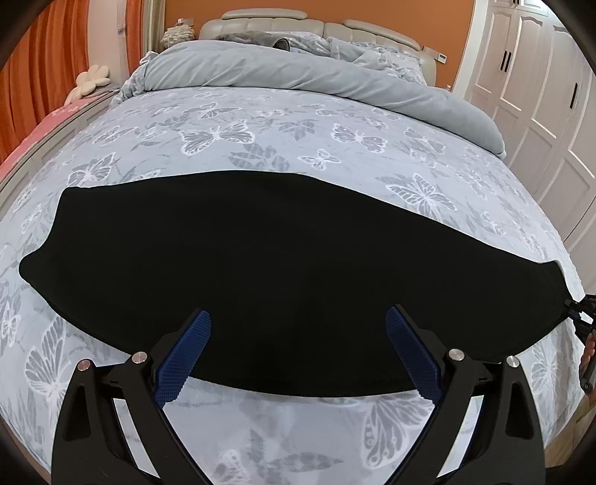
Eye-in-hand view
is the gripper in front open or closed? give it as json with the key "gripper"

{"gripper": "open"}

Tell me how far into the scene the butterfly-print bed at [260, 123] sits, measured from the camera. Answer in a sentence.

The butterfly-print bed at [260, 123] appears at a camera distance of 17.5 in.

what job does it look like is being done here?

it looks like a black piece of fabric or clothing is being spread out or folded on a bed.

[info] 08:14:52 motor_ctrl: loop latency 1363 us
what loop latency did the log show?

1363 us

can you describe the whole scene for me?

it's a bedroom with a big bed covered in pale grey bedding, with a large piece of black fabric spread out on top. there's an orange wall behind the headboard, orange curtains on the left and white cupboards on the right. two gripper fingers with blue pads reach in from the bottom, and part of another gripper shows at the right edge.

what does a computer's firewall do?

filters network traffic to block unwanted connections

